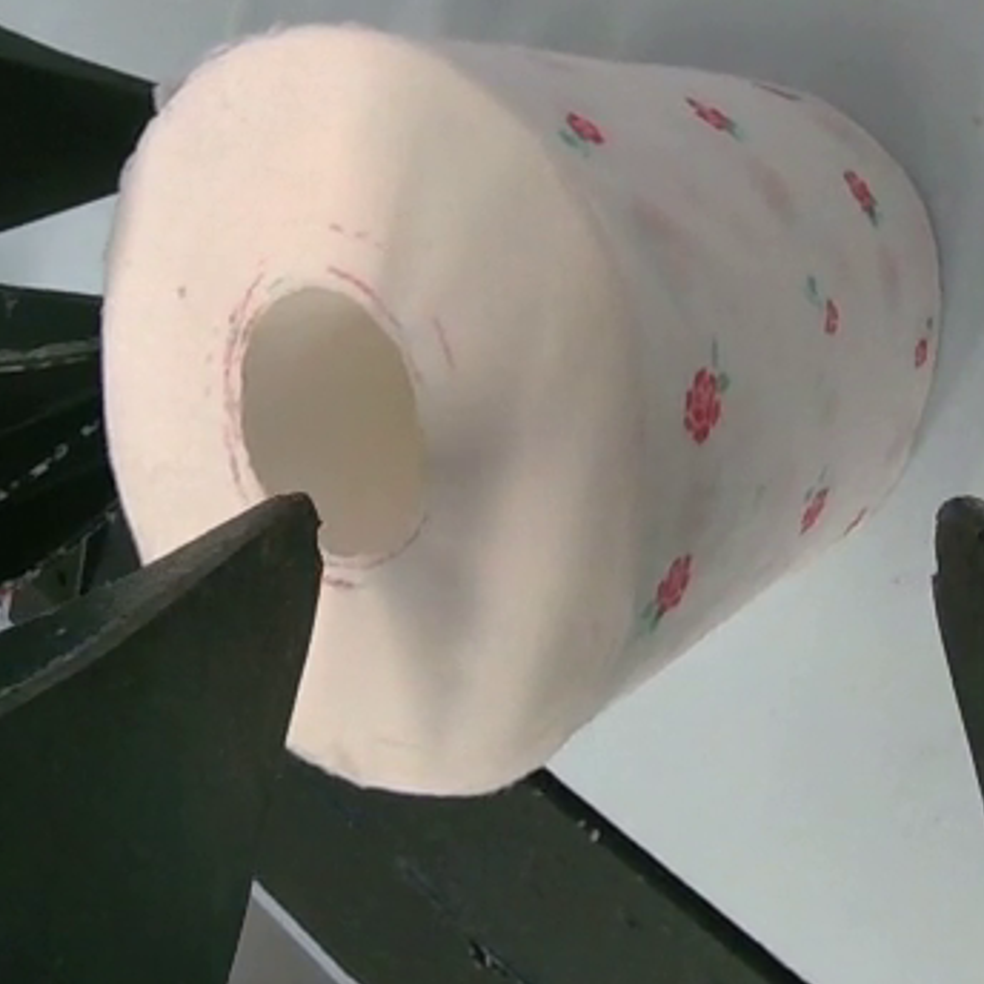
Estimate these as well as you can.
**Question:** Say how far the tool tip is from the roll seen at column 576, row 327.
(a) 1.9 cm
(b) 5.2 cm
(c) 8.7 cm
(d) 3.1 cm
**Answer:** (d) 3.1 cm

